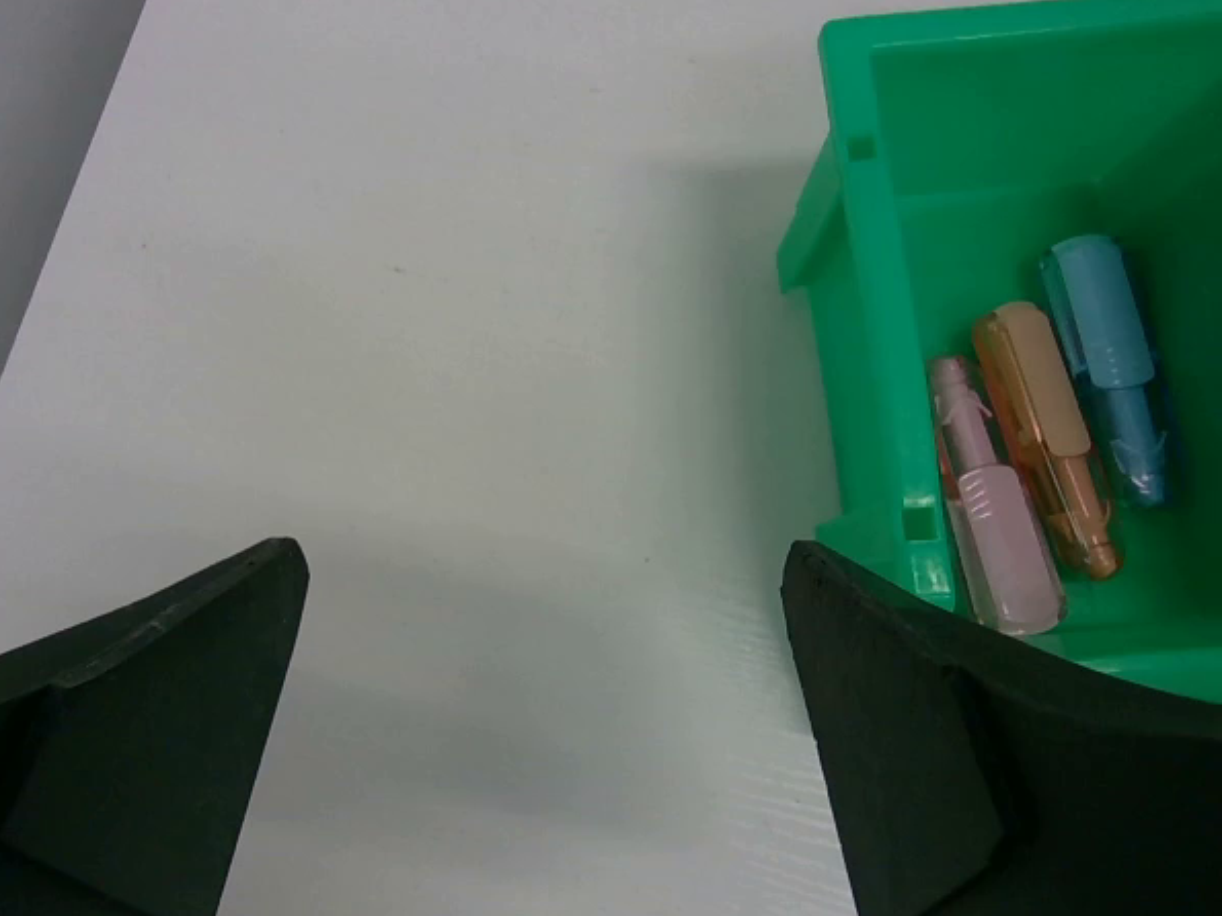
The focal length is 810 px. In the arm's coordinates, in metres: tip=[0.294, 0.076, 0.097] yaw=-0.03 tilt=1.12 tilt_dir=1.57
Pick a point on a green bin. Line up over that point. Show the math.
Green bin: pixel (1001, 130)
Spot straight below the gripper: (574, 596)
Gap right in the image ≈ 0.126 m
Gap up in the image ≈ 0.129 m
Image right, in the arm's axes = (cos(yaw), sin(yaw)) = (cos(-0.03), sin(-0.03)) = (1.000, -0.030)
Image up, in the arm's axes = (-sin(yaw), cos(yaw)) = (0.030, 1.000)
Move = gap right × image right + gap up × image up = 0.126 × (1.000, -0.030) + 0.129 × (0.030, 1.000) = (0.130, 0.125) m
New position = tip + move = (0.294, 0.076) + (0.130, 0.125) = (0.424, 0.201) m
Distance to move = √(0.130² + 0.125²) = 0.180 m
Lined up before moving (within 0.02 m)? 0.180 ≥ 0.02, so no
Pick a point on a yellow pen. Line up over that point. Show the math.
Yellow pen: pixel (1027, 385)
Spot straight below the gripper: (574, 596)
Gap right in the image ≈ 0.134 m
Gap up in the image ≈ 0.059 m
Image right, in the arm's axes = (cos(yaw), sin(yaw)) = (cos(-0.03), sin(-0.03)) = (1.000, -0.030)
Image up, in the arm's axes = (-sin(yaw), cos(yaw)) = (0.030, 1.000)
Move = gap right × image right + gap up × image up = 0.134 × (1.000, -0.030) + 0.059 × (0.030, 1.000) = (0.136, 0.055) m
New position = tip + move = (0.294, 0.076) + (0.136, 0.055) = (0.430, 0.131) m
Distance to move = √(0.136² + 0.055²) = 0.147 m
Lined up before moving (within 0.02 m)? 0.147 ≥ 0.02, so no
